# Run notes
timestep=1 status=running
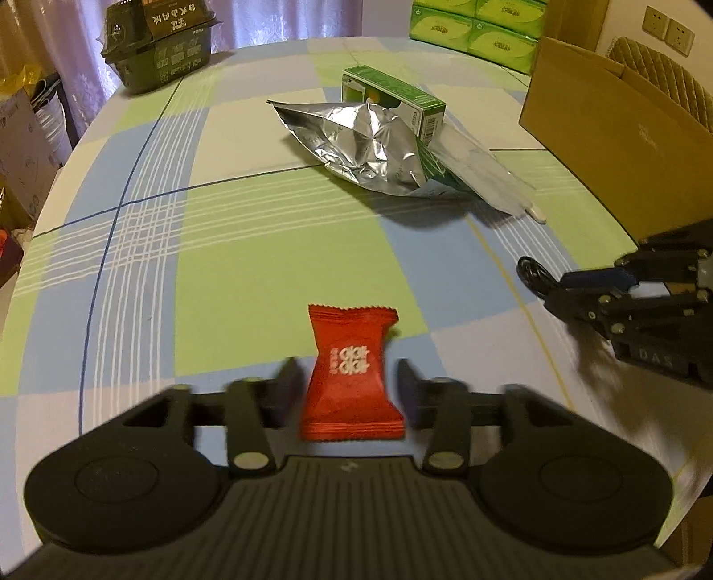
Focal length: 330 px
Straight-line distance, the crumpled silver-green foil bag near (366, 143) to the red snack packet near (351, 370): 17.0 cm.
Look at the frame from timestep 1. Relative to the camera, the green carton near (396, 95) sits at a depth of 24.9 cm.
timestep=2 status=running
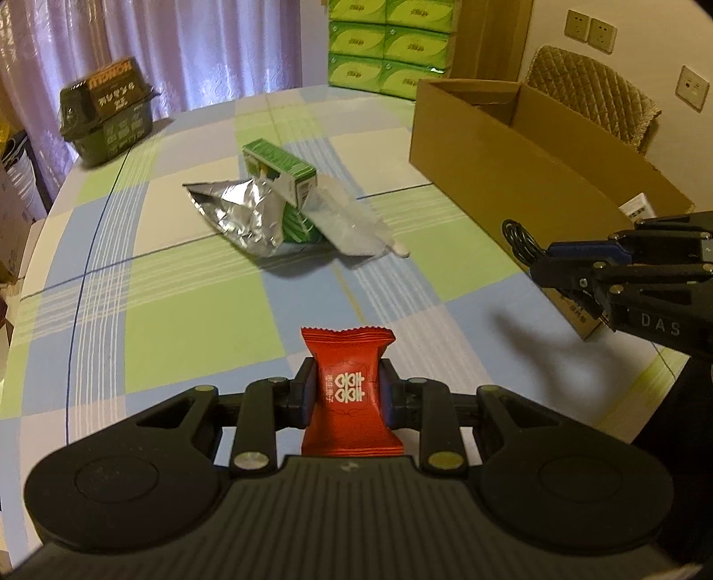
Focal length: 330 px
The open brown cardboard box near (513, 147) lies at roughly 26.7 cm from the camera.
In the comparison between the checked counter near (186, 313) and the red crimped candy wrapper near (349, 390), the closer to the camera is the red crimped candy wrapper.
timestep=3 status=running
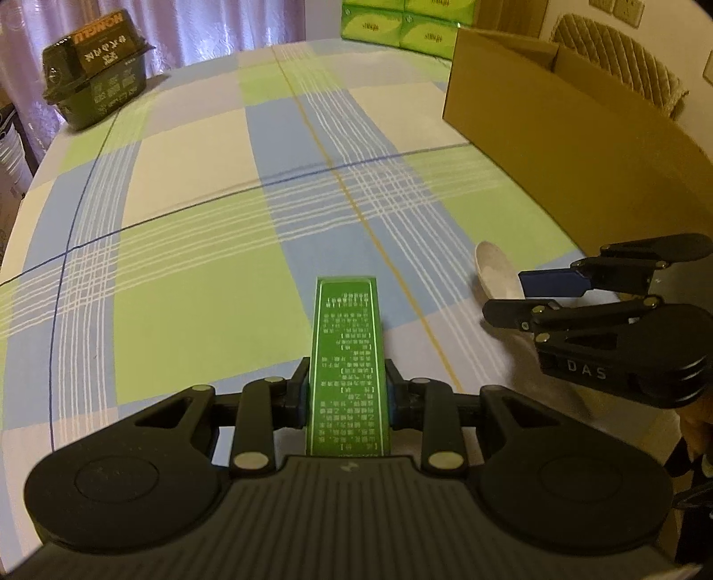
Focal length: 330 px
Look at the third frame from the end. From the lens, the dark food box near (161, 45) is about 33.6 cm away.
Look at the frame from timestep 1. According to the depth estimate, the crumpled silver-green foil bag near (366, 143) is 23.3 cm from the camera.
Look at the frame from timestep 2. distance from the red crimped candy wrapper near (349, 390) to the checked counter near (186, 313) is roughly 20.9 cm
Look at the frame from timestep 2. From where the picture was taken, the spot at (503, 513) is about 4.4 cm away.
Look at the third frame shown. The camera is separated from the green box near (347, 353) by 12.9 cm.
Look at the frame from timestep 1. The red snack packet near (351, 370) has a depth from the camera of 14.3 cm.
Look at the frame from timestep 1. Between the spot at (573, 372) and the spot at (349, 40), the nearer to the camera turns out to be the spot at (573, 372).
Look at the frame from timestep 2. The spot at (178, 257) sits 32.2 cm from the camera.
